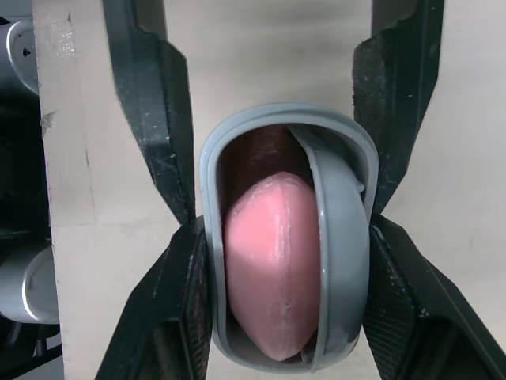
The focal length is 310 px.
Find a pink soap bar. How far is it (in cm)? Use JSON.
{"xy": [271, 226], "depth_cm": 6.2}
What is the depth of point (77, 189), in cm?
20.4
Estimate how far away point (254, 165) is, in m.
0.079
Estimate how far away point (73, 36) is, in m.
0.206
